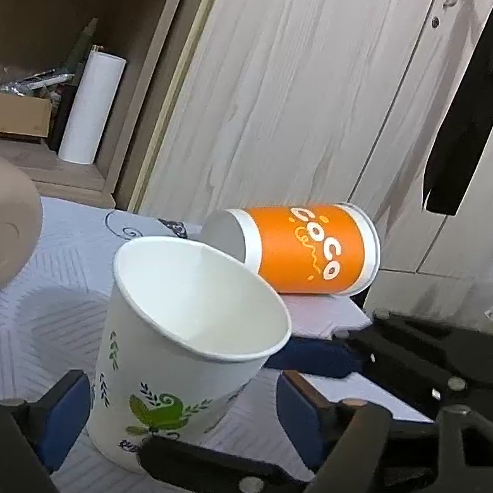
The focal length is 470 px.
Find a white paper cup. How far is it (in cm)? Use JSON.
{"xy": [191, 322], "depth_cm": 18.7}
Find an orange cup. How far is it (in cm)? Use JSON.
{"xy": [318, 248], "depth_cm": 33.4}
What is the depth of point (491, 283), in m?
1.15
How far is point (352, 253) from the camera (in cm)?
35.0
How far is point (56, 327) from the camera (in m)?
0.24
